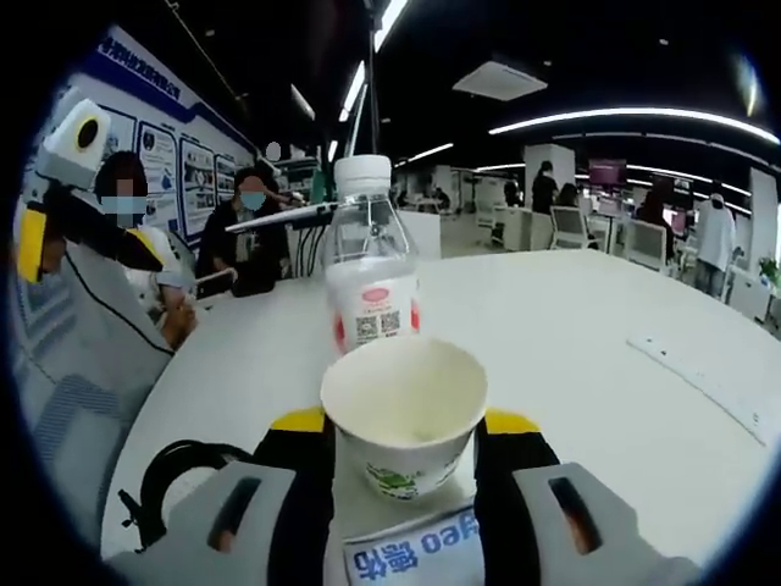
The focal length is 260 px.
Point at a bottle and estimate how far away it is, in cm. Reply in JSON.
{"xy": [370, 253], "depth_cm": 13.1}
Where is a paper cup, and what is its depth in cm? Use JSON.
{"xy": [405, 397], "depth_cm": 12.2}
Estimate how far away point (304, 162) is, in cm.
403.0
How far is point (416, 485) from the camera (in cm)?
9.5
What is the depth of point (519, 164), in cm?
478.0
